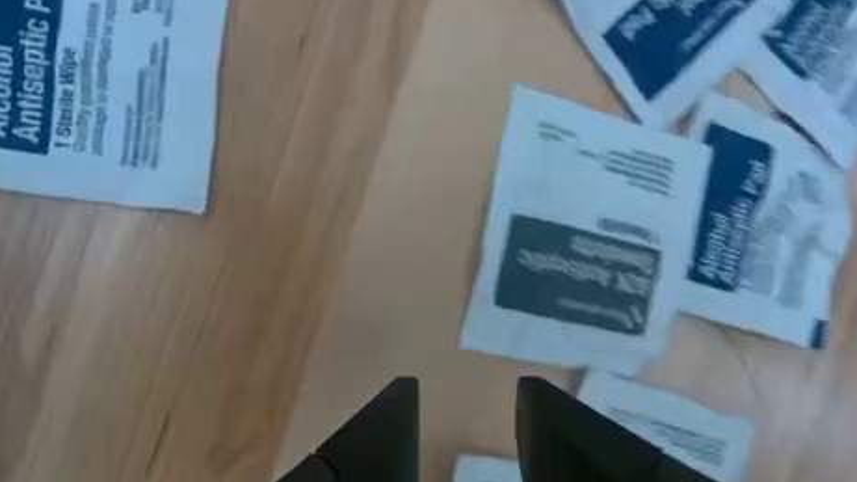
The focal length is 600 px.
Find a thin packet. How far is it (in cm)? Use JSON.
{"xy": [774, 222], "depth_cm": 14.6}
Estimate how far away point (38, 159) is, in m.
0.103
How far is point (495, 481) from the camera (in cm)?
13.1
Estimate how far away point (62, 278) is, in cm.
10.5
